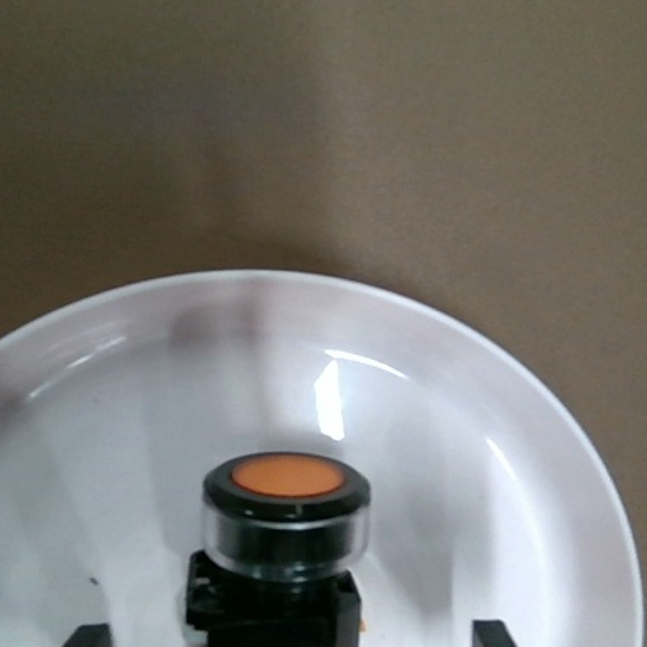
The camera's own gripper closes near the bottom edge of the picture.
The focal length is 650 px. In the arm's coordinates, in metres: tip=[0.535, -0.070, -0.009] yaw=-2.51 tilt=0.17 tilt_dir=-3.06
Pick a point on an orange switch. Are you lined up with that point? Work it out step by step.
Orange switch: at (283, 625)
Where the gripper would land: (292, 637)
Offset right in the picture ≈ -0.005 m
Offset up in the picture ≈ 0.022 m
Picture right, in the arm's axes = (cos(yaw), sin(yaw)) = (cos(-2.51), sin(-2.51)) = (-0.807, -0.590)
Picture up, in the arm's axes = (-sin(yaw), cos(yaw)) = (0.590, -0.807)
Move = offset right × picture right + offset up × picture up = -0.005 × (-0.807, -0.590) + 0.022 × (0.590, -0.807) = (0.017, -0.015) m
Goal = tip + move = (0.535, -0.070) + (0.017, -0.015) = (0.552, -0.085) m
Length of the move = √(0.017² + (-0.015)²) = 0.023 m
Lined up (within 0.02 m)? 0.023 ≥ 0.02, so no
